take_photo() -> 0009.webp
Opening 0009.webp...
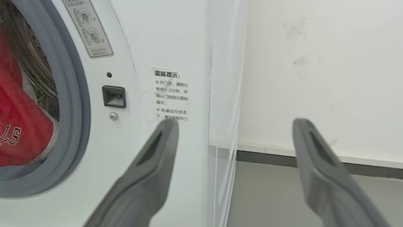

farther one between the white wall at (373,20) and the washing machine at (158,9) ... The white wall
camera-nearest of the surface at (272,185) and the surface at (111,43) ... The surface at (111,43)
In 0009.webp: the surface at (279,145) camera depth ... 94.1 cm
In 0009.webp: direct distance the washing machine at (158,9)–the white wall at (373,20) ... 71.2 cm
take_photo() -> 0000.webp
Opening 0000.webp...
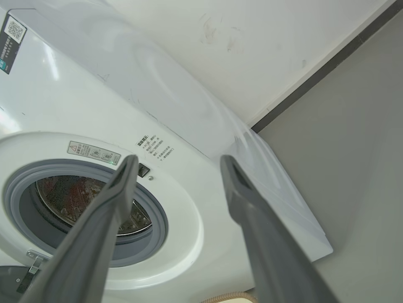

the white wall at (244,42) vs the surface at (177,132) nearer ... The surface at (177,132)
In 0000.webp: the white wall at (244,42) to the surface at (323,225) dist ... 65.0 cm
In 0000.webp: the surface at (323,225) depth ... 56.8 cm
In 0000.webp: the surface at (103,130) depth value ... 27.3 cm
